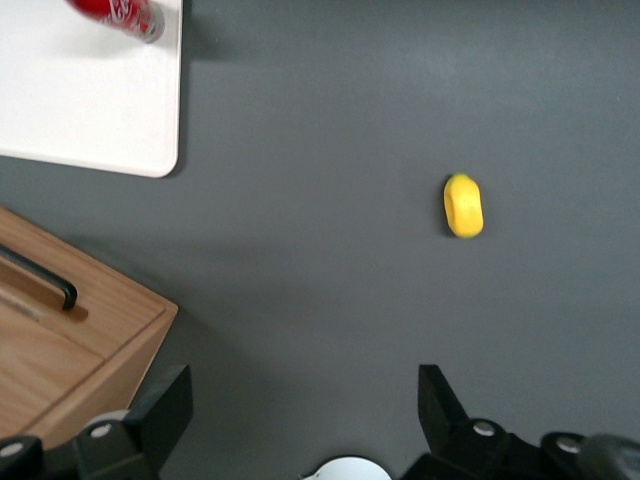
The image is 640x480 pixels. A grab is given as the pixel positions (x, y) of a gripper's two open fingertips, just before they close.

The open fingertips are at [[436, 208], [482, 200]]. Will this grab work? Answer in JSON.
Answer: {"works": true}

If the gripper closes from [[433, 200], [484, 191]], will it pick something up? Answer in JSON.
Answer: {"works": true}

